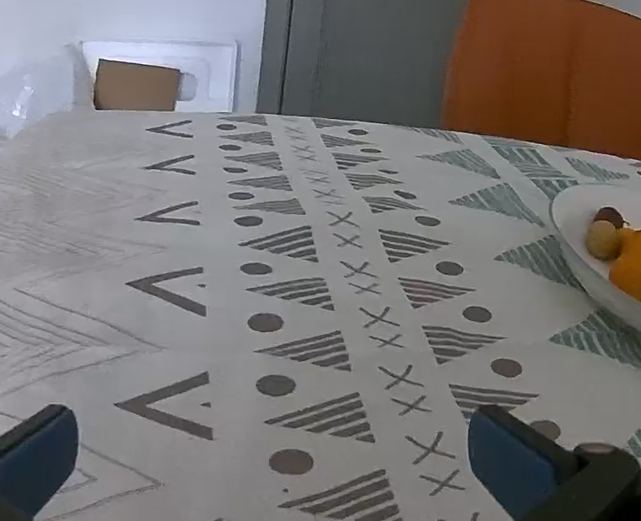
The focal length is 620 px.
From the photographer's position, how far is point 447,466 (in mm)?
258

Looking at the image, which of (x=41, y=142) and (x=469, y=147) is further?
(x=469, y=147)

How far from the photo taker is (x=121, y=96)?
166.4cm

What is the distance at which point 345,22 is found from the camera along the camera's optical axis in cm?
169.7

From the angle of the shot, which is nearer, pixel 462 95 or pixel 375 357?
pixel 375 357

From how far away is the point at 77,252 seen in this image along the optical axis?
1.168 feet

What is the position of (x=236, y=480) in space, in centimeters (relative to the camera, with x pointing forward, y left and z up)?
(23.7, 3.3, -8.8)

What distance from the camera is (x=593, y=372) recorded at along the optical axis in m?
0.323

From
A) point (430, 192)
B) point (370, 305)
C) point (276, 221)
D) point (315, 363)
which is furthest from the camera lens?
point (430, 192)

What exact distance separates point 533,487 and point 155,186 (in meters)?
0.385

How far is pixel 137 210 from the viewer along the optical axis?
1.346 ft

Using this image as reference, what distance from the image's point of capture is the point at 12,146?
486mm

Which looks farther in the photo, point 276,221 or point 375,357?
point 276,221

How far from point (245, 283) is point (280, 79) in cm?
151.1

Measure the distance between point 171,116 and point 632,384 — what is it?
460 millimetres

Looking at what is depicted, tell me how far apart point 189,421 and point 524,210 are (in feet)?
1.095

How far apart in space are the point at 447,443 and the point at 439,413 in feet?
0.064

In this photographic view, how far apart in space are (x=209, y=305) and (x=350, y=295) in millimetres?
83

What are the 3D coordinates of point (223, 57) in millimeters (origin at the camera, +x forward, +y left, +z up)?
(1695, 272, 580)

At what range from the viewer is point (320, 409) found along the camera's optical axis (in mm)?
280

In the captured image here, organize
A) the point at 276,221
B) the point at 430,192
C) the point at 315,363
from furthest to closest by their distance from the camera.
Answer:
1. the point at 430,192
2. the point at 276,221
3. the point at 315,363

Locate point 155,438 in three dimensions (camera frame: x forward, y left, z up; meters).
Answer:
(0.248, 0.069, -0.075)

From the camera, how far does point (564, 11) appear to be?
875 mm
